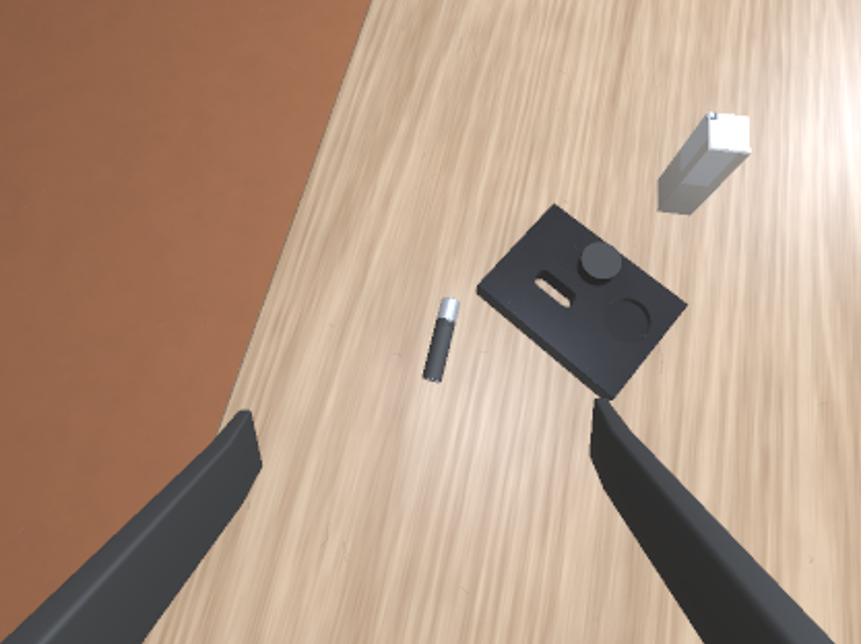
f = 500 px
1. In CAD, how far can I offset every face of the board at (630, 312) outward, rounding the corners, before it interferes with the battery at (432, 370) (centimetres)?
1
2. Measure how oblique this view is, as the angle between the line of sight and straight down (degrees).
15
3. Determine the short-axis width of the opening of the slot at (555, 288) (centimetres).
1
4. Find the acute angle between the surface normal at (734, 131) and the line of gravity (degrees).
0
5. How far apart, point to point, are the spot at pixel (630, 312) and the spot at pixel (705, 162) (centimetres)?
8
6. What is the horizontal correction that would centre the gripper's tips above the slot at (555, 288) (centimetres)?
10
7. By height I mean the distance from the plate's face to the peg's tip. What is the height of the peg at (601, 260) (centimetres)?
1
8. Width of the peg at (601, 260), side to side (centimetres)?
2
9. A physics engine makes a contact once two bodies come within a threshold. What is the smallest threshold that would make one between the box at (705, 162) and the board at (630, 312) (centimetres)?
4
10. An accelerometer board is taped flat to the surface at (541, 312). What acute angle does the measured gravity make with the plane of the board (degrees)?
90
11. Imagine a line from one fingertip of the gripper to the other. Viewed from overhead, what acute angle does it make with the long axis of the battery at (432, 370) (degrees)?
75
